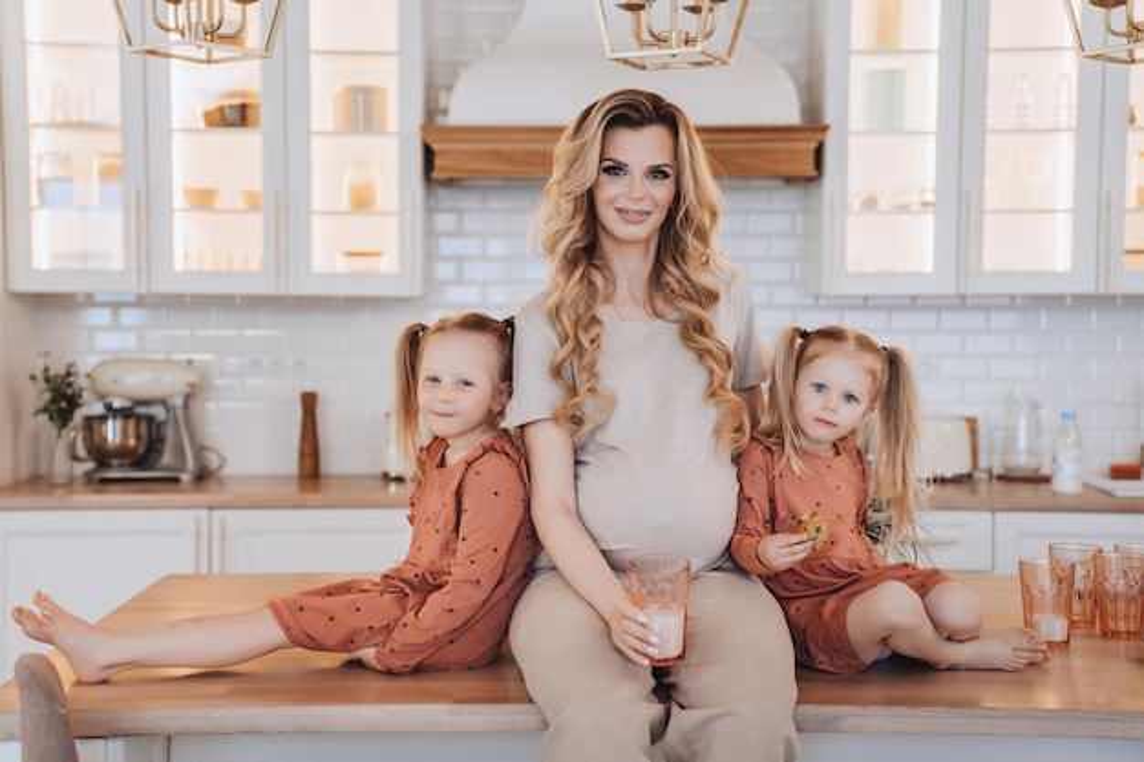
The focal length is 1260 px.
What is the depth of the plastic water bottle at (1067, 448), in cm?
379.7
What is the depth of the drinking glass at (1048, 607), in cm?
200.0
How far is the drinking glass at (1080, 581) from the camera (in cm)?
209.6
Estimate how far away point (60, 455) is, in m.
4.070
